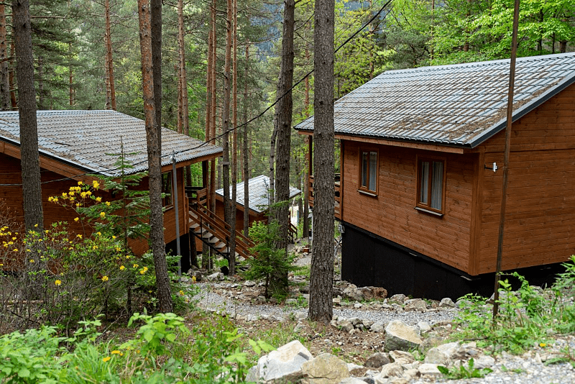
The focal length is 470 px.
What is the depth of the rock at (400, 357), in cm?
632.0
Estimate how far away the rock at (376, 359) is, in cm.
642.6
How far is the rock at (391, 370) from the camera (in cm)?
530.1
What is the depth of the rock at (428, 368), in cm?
486.7
